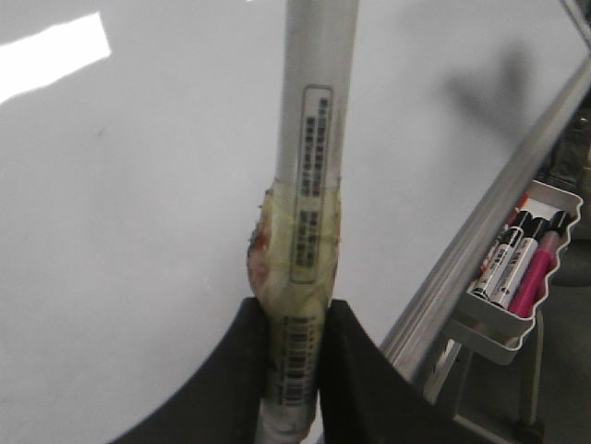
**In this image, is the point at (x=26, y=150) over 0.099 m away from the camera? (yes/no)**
Yes.

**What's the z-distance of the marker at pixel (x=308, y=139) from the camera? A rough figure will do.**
10 cm.

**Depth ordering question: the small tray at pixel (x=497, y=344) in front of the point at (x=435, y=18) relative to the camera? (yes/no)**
No.

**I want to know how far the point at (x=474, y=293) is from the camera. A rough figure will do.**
41 cm.

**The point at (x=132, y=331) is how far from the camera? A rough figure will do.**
14 cm.

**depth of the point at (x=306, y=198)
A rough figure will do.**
10 cm.

